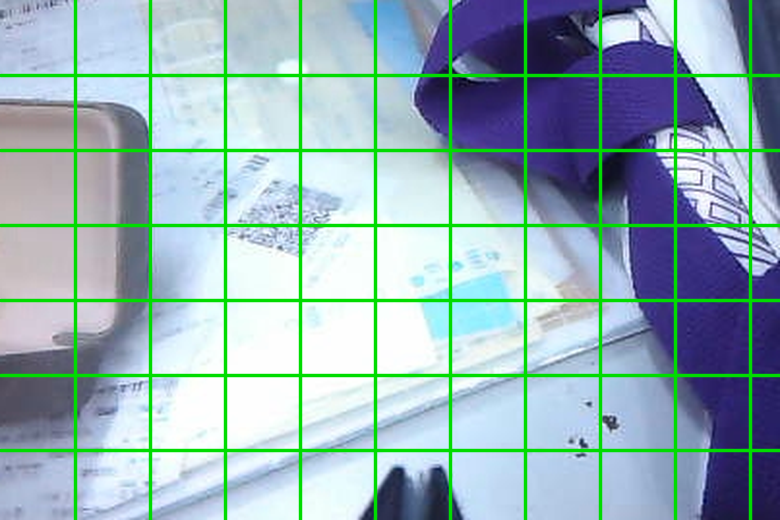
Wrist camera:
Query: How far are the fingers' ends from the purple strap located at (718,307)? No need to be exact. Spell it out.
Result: One hundred fifty-six millimetres
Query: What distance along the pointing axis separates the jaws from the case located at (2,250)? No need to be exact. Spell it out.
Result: One hundred twenty-six millimetres
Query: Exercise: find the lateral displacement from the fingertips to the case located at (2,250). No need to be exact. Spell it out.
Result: Left by one hundred thirty millimetres
